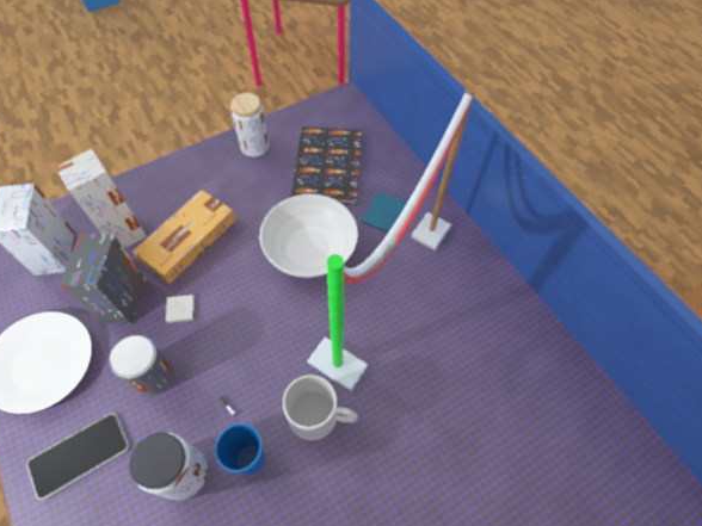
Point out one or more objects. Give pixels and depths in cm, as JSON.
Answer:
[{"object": "jar", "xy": [250, 124], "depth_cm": 108.0}, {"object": "tile", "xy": [383, 211], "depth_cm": 109.3}, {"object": "box", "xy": [31, 229], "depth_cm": 89.5}]

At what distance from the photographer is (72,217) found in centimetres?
108.0

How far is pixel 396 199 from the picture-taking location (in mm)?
1110

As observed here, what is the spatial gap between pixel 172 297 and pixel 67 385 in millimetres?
233

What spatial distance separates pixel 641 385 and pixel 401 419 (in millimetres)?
410

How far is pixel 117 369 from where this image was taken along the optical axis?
80.2 cm

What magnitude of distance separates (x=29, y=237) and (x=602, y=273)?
99.2 cm

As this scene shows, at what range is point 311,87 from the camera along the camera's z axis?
2.274 meters

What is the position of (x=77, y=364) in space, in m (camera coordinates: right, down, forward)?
(-0.497, 0.184, 0.908)

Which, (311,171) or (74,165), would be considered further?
(311,171)

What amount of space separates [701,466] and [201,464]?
804 mm

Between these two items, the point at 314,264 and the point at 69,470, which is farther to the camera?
the point at 314,264

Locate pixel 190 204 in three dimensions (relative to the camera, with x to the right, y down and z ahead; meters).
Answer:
(-0.338, -0.123, 1.056)

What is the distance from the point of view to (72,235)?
41.31 inches

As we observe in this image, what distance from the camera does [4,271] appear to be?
3.321 ft

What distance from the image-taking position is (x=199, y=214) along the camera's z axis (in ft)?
3.424

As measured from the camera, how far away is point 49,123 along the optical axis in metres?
2.141

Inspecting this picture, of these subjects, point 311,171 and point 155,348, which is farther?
point 311,171
